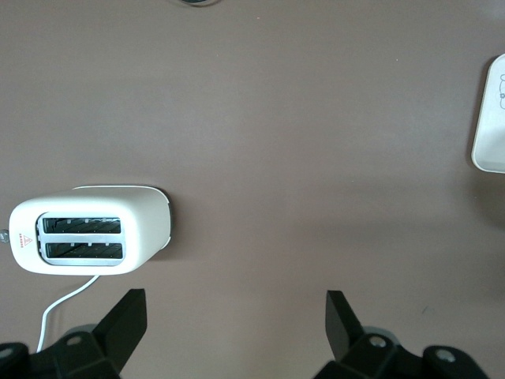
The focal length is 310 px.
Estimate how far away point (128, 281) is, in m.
0.660
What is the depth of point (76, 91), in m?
0.612
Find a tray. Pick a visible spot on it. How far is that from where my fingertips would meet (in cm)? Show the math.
Where the fingertips would meet: at (235, 308), depth ≈ 16.4 cm
Tray: at (491, 118), depth ≈ 58.3 cm
Forward = object depth − fingertip depth = 58.3 − 16.4 = 41.9 cm
Right of the fingertips ≈ 46.4 cm
Down from the fingertips ≈ -20.5 cm
Total distance = √(forward² + right² + down²) = √(41.9² + 46.4² + (-20.5)²) = 65.8 cm
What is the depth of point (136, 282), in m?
0.659
